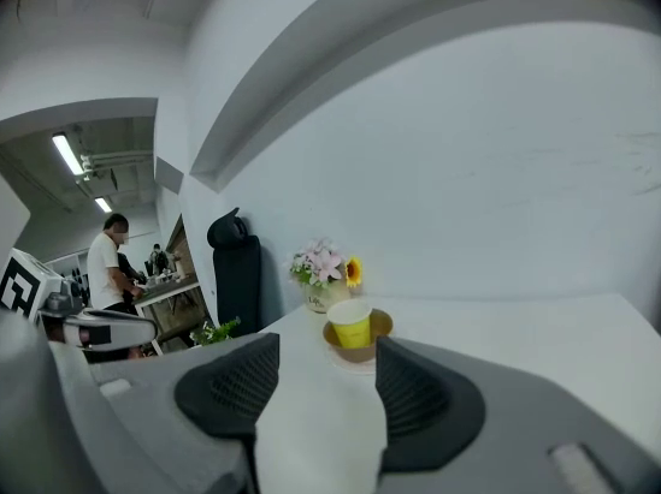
The yellow cup at (356, 334) measures 5.6 cm across.
The brown bowl at (381, 323) is at a depth of 29.3 cm.
Between the little flower pot at (319, 299) and the yellow cup at (356, 334), the lens is nearest to the yellow cup.
